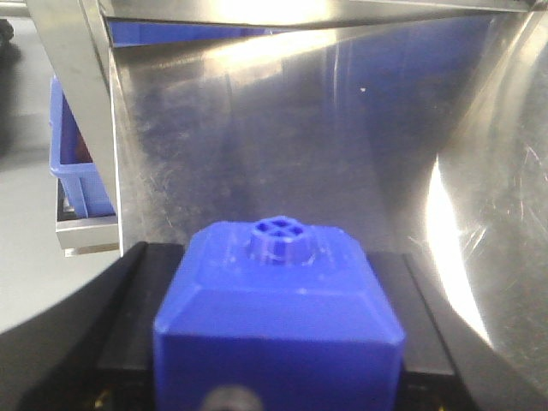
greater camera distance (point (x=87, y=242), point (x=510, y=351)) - Point (x=87, y=242)
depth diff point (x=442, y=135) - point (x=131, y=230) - 3.7in
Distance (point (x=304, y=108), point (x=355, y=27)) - 6.8in
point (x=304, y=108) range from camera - 16.9in
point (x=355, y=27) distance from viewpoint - 20.9in
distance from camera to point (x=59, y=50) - 16.7in
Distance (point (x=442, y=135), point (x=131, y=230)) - 12.1in
